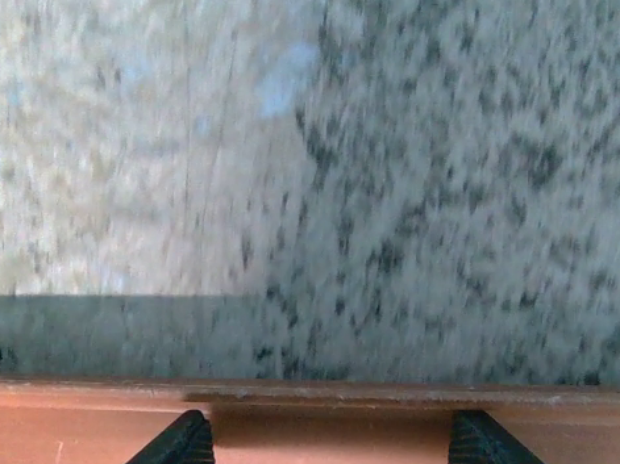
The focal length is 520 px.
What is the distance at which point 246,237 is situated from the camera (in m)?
0.099

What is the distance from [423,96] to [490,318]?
4.2 cm

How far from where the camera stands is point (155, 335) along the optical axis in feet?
0.336

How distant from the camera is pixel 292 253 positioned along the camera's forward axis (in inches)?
3.85

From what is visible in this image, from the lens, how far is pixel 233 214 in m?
0.099

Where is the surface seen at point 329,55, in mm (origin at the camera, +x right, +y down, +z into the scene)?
(4, -32, 95)

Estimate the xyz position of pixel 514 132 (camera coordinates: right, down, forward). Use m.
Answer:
(0.036, -0.018, 0.092)

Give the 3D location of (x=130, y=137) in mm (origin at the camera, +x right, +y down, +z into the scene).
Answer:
(-34, -18, 100)

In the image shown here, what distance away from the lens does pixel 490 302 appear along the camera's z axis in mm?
94

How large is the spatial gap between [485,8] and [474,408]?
70mm

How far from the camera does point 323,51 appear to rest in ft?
0.311

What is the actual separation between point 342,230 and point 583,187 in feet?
0.143

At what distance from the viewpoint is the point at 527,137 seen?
91 mm

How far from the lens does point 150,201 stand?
101 millimetres

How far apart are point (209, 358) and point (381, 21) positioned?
0.232 feet

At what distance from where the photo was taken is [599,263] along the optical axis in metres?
0.091

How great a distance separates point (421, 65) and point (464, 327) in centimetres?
4.8
